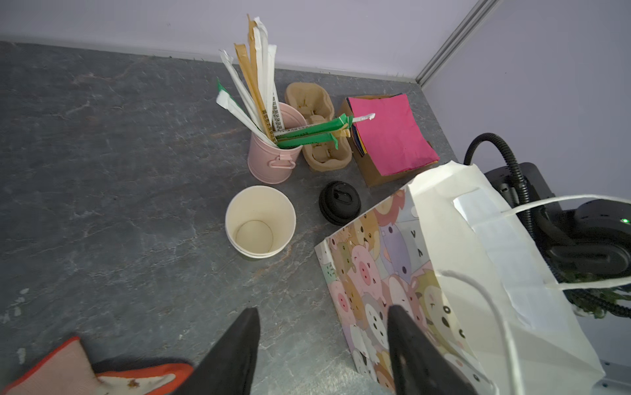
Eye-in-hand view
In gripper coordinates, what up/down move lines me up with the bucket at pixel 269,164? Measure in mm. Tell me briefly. You'd move 38 mm down.
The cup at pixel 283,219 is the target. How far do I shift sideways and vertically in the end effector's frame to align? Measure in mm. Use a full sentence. It's 51 mm left and 92 mm down in the gripper's frame.
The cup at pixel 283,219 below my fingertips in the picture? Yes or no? No.
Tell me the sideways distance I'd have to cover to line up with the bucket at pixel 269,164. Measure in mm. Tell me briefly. Probably 82 mm left.
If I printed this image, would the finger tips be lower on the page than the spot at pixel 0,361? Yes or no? No.
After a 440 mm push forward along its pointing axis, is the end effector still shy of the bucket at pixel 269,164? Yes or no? no
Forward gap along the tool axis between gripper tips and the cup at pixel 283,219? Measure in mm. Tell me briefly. 219 mm in the pointing direction.
